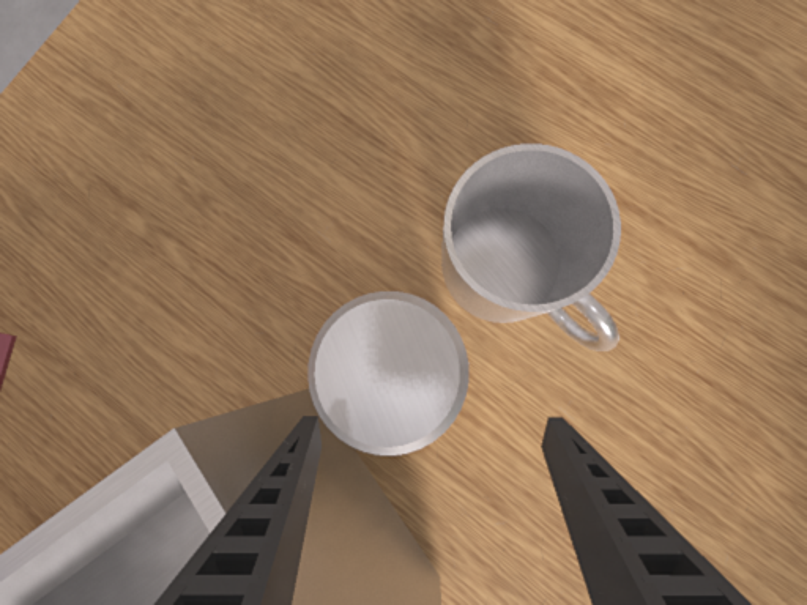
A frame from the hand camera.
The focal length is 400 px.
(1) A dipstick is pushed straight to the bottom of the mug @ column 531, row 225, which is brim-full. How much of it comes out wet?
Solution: 3.2 in
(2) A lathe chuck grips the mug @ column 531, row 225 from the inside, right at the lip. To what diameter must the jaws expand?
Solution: 3.1 in
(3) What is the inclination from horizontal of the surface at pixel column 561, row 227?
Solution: 89°
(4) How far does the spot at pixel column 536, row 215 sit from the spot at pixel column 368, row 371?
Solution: 7.1 in
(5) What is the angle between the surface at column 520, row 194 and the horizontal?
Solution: 89°
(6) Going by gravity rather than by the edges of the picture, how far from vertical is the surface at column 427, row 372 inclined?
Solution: 90°
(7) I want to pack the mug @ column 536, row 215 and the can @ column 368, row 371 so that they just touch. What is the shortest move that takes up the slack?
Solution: 0.8 in
